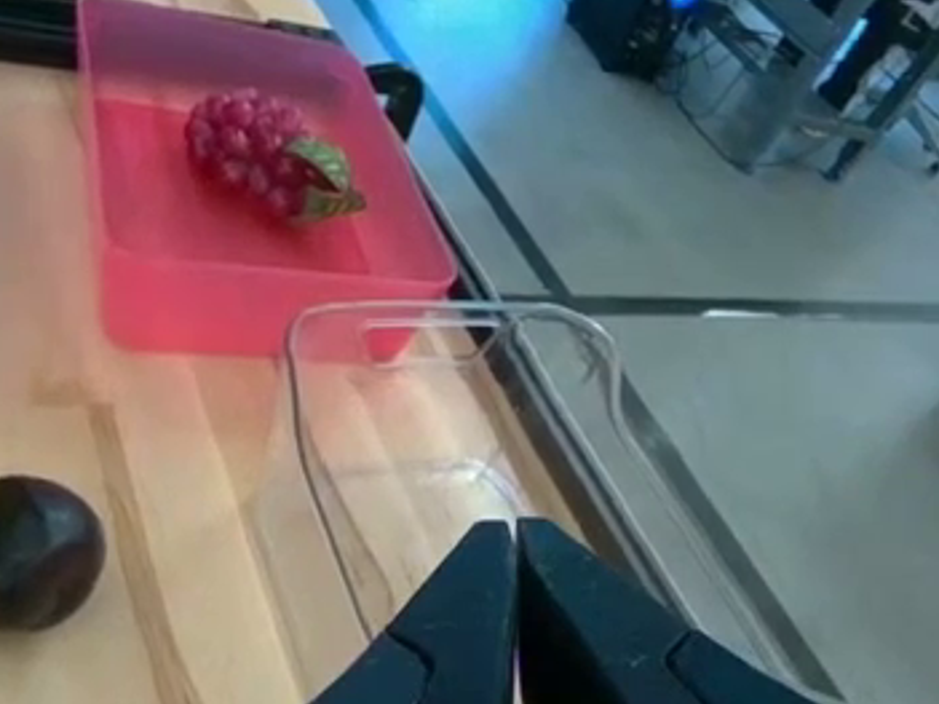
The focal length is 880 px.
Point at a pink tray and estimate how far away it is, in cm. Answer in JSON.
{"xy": [218, 274], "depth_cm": 41.5}
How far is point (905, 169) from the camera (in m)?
3.910
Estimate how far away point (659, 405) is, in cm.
205.8
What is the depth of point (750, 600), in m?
1.733
